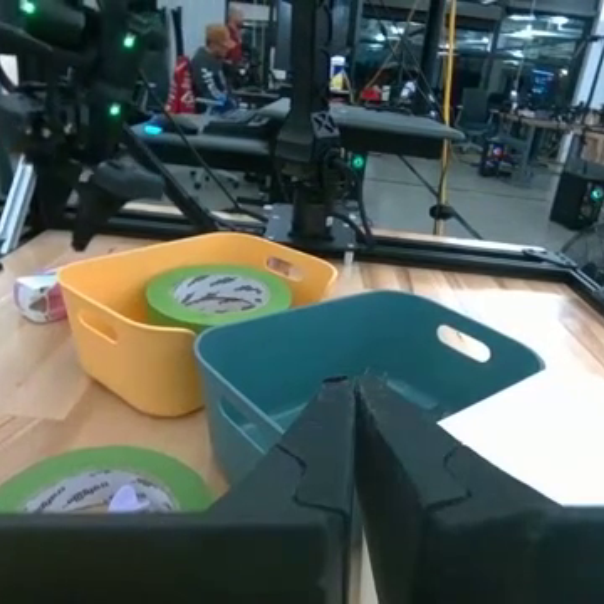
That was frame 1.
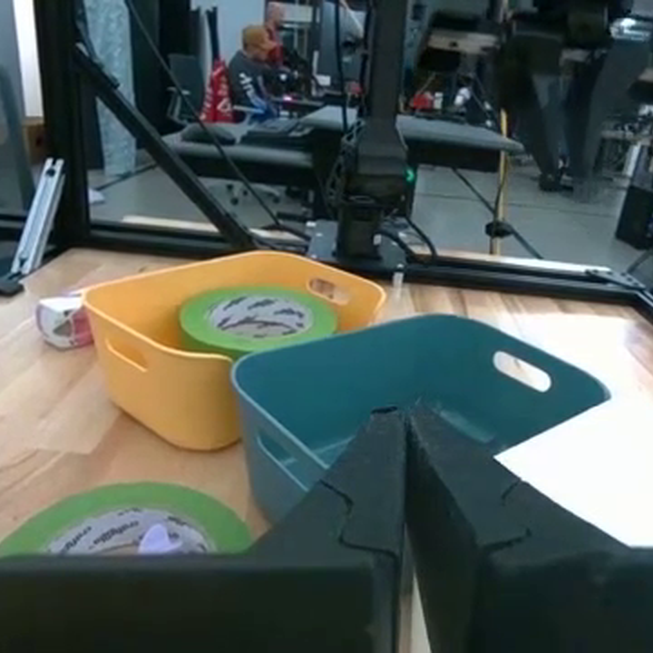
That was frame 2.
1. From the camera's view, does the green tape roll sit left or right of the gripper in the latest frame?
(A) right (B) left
B
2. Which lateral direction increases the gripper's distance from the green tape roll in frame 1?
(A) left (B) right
B
